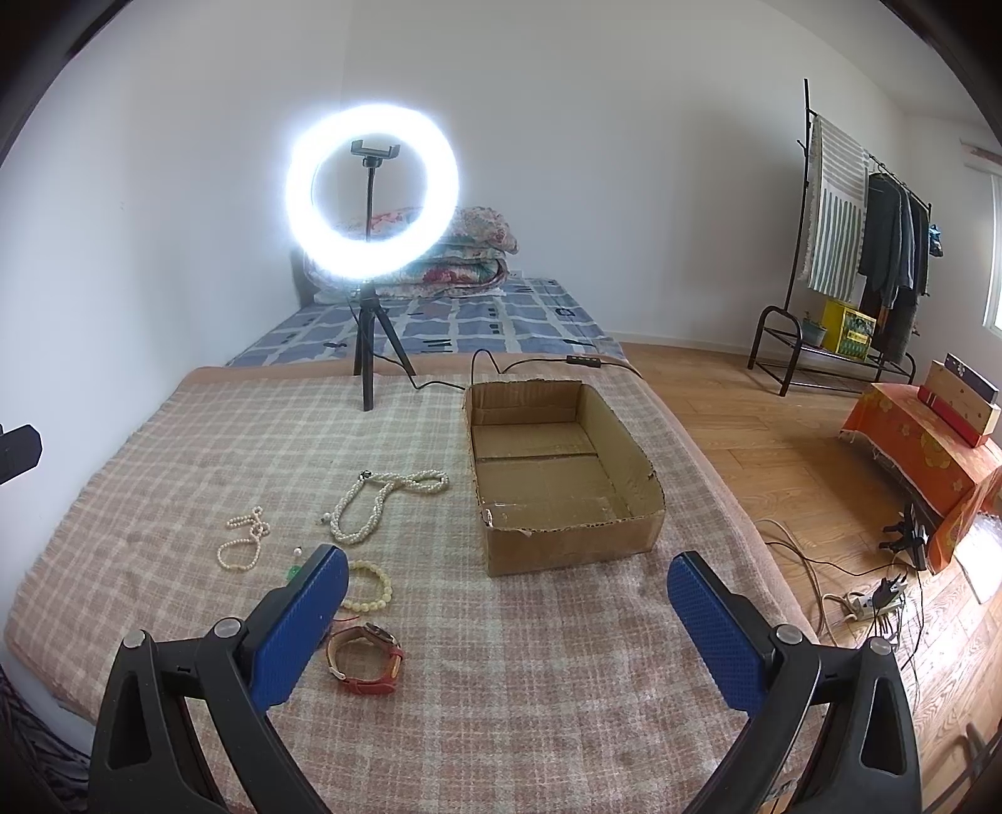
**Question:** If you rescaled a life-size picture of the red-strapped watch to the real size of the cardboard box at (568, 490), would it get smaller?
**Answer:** no

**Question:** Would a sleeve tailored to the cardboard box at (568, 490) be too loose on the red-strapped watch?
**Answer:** yes

